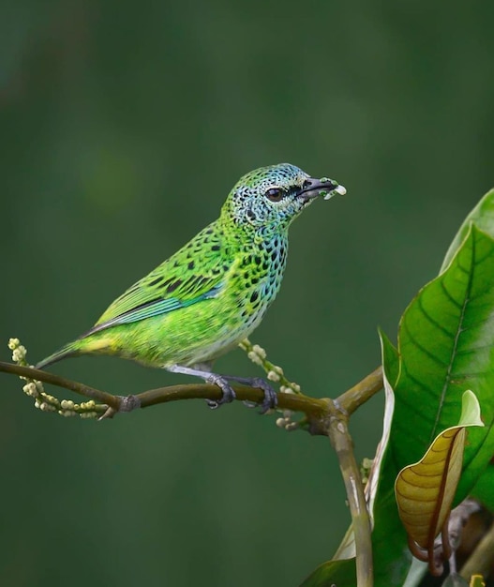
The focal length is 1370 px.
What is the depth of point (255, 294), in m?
0.496
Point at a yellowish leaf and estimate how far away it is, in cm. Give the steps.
Position in the image: (434, 480)
Edge pixels: (410, 536), (471, 392)
Apparent size = √((471 - 410)² + (536 - 392)²) = 156 px
Actual size ≈ 4.9 cm
Depth = focal length · actual size / apparent size = 1370 · 4.9 / 156 = 43.0 cm
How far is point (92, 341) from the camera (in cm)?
47.8
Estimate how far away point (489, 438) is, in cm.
44.6
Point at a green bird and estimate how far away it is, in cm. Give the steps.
Position in the image: (211, 284)
Edge pixels: (45, 366), (315, 180)
Apparent size = √((315 - 45)² + (366 - 180)²) = 328 px
Actual size ≈ 11.8 cm
Depth = focal length · actual size / apparent size = 1370 · 11.8 / 328 = 49.3 cm
